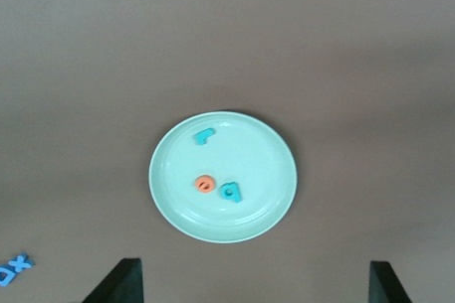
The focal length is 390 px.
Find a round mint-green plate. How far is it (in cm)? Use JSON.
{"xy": [230, 147], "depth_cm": 52.9}
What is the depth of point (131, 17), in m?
0.470
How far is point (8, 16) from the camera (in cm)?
45.8
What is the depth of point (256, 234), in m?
0.554
